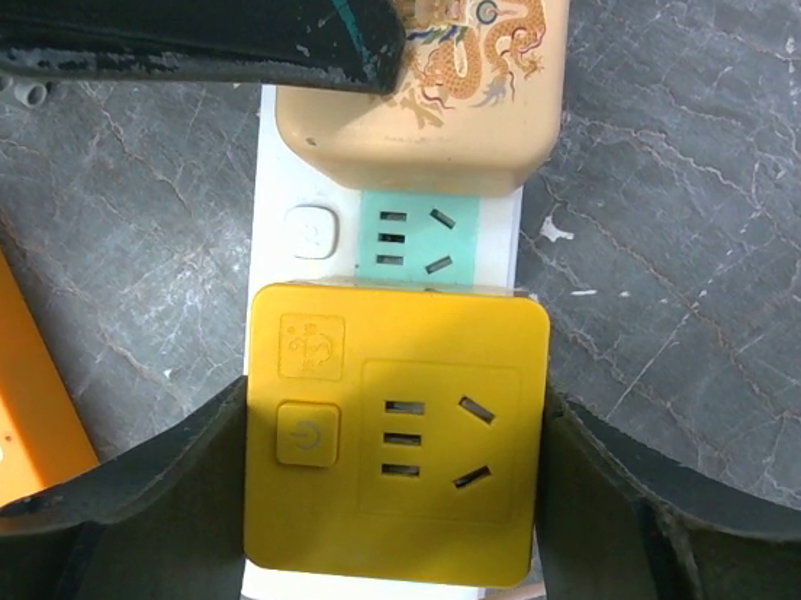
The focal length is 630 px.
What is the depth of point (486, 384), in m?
0.121
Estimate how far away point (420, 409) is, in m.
0.122
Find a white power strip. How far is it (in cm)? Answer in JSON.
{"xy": [306, 212], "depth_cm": 17.7}
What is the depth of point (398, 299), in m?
0.121
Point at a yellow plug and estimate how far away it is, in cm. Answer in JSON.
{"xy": [396, 373], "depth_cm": 12.1}
